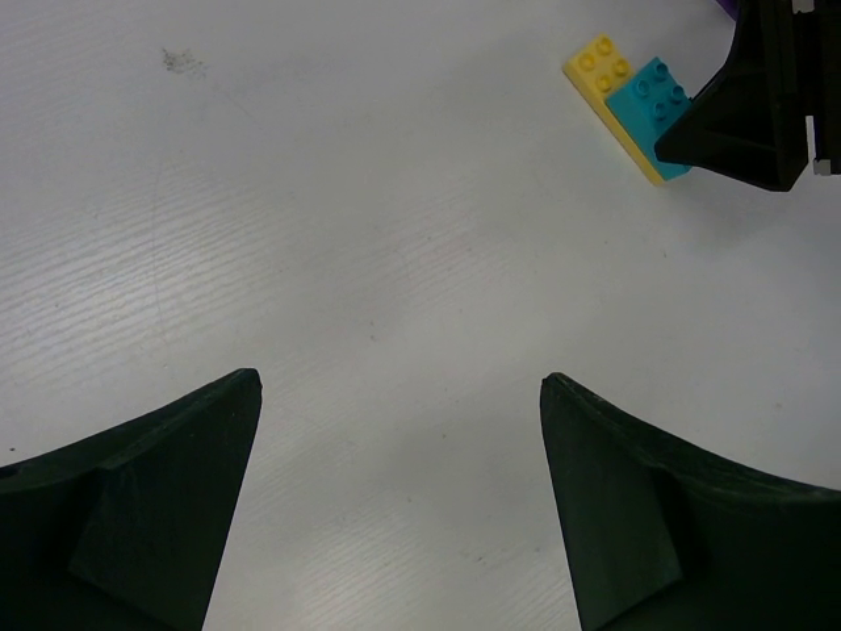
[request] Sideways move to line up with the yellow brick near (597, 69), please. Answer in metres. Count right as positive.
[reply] 0.116
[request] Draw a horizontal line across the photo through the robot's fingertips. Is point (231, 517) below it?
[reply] yes
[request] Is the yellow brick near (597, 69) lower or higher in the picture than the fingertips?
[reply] higher
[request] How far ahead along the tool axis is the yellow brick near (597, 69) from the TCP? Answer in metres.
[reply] 0.237
